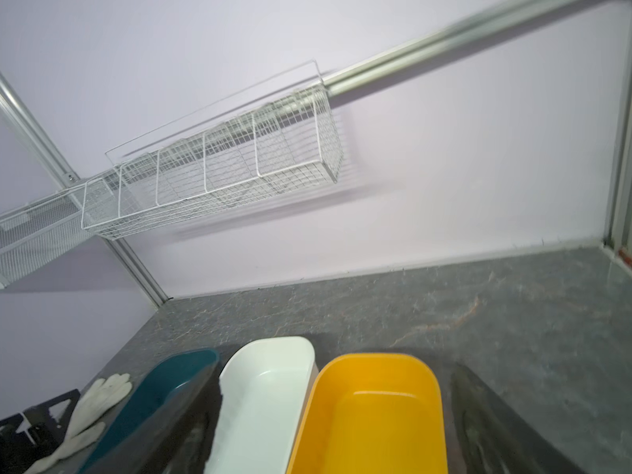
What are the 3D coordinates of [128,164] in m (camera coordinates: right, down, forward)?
(-0.440, -0.163, 0.659)

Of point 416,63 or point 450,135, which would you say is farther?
point 450,135

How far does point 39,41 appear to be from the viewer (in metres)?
0.597

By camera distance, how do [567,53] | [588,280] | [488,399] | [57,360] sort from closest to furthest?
[488,399], [567,53], [588,280], [57,360]

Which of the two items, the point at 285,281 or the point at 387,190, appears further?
the point at 285,281

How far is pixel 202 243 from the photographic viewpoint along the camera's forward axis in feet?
2.567

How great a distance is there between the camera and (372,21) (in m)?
0.409

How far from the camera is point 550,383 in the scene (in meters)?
0.315

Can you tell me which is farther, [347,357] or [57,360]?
[57,360]

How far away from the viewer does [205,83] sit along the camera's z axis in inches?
21.04

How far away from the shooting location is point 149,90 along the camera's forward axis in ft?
1.892

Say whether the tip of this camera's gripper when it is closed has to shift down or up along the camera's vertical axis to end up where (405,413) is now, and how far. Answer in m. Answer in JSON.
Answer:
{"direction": "down", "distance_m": 0.171}

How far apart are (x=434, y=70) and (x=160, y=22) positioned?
0.505 metres

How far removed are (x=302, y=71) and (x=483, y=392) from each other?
20.36 inches

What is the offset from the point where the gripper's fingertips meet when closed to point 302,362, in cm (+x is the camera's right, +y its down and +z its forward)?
(-2.6, 15.0, 36.2)

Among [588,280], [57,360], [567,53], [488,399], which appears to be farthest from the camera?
[57,360]

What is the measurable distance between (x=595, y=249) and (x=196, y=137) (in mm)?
793

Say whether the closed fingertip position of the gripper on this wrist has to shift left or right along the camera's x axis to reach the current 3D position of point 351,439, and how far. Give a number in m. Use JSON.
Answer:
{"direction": "right", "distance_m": 0.042}

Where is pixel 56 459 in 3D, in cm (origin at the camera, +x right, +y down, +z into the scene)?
(-46.6, 37.5, 53.2)

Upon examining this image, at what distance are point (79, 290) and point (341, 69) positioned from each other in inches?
33.45

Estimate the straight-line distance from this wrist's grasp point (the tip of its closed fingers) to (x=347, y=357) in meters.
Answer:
0.309

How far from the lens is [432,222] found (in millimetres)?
555

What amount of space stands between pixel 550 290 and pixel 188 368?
66.3 cm

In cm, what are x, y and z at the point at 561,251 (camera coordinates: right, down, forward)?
(45.4, 2.6, 45.8)

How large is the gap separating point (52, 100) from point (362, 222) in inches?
30.56

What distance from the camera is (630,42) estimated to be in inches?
13.24

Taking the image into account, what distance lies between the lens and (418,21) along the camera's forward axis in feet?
1.286
